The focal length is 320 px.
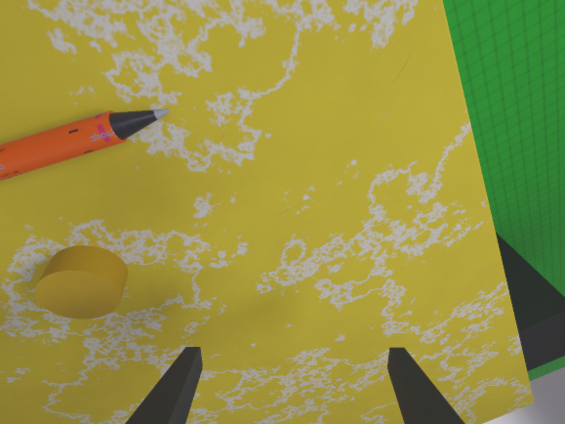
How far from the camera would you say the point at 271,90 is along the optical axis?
0.534 ft

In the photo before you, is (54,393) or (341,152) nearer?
(341,152)

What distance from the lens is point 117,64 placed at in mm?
145

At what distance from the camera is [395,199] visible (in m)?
0.222

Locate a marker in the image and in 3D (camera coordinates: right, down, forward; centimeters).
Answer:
(60,144), at (-10.1, -3.1, 14.7)

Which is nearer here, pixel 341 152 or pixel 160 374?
pixel 341 152

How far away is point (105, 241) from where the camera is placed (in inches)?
8.00

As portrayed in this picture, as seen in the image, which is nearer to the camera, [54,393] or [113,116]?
[113,116]

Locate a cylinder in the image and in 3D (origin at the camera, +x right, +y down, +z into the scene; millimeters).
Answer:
(82, 282), at (-119, 42, 193)

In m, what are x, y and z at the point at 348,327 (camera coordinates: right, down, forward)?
(0.066, 0.114, 0.315)

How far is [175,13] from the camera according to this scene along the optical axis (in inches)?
5.37

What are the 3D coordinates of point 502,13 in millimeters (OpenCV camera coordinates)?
(728, -658, 1023)

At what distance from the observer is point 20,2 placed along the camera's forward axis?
0.127 m

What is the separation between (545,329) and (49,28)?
191.0cm

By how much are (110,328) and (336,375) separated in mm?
252

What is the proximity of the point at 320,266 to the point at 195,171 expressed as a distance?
124 mm

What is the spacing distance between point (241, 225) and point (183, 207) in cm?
3.9

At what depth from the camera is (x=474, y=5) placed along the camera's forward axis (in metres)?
0.995

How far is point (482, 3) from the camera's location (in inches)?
39.19
